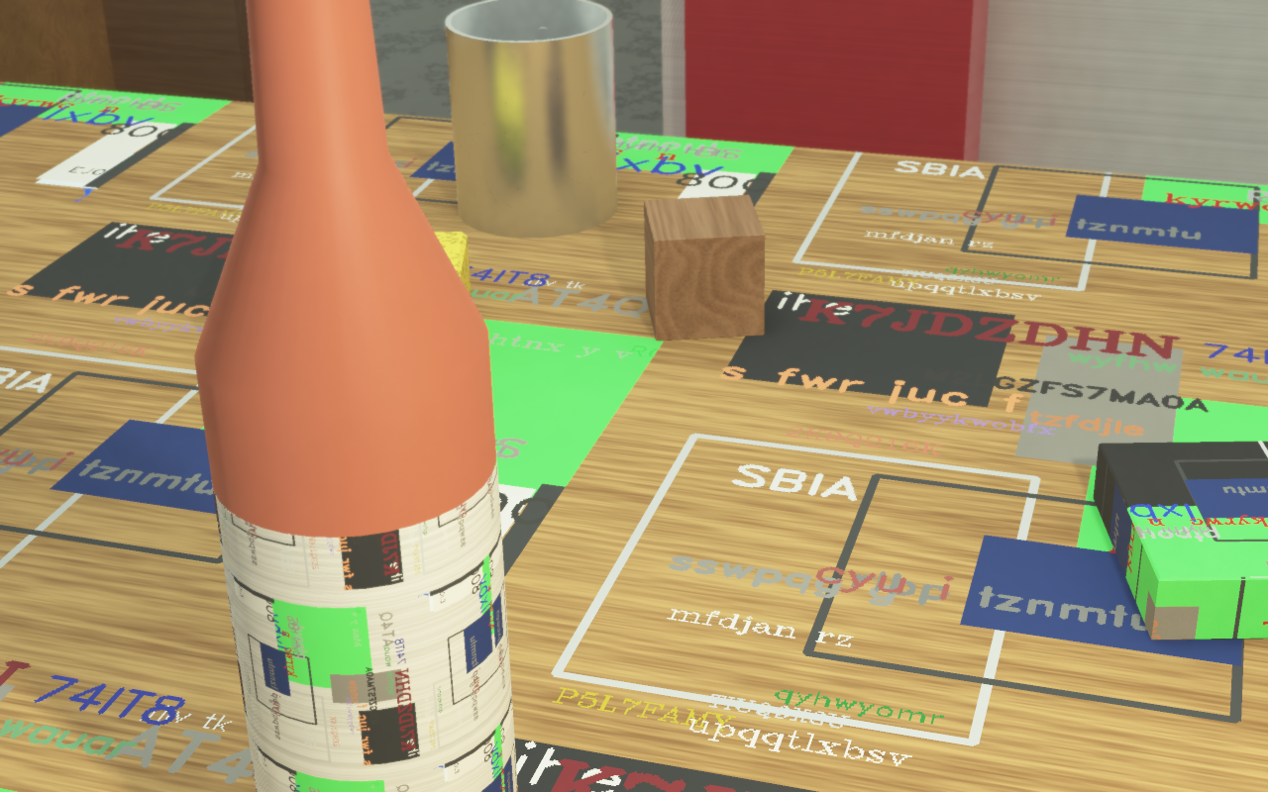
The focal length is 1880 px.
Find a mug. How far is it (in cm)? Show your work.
Pixel: (533, 116)
Edges: (451, 120), (614, 116)
Span in the image = sqrt((614 - 451)^2 + (120 - 116)^2) = 163 px
Actual span: about 8.9 cm
Depth = focal length * actual span / span in the image = 1880 * 8.9 / 163 = 102.7 cm
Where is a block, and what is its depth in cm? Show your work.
Pixel: (704, 267)
Edges: (701, 197), (709, 338)
Span in the image = sqrt((709 - 701)^2 + (338 - 197)^2) = 141 px
Actual span: about 7.2 cm
Depth = focal length * actual span / span in the image = 1880 * 7.2 / 141 = 96.0 cm
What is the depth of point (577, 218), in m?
1.040
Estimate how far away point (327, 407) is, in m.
0.456
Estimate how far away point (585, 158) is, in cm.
102.9
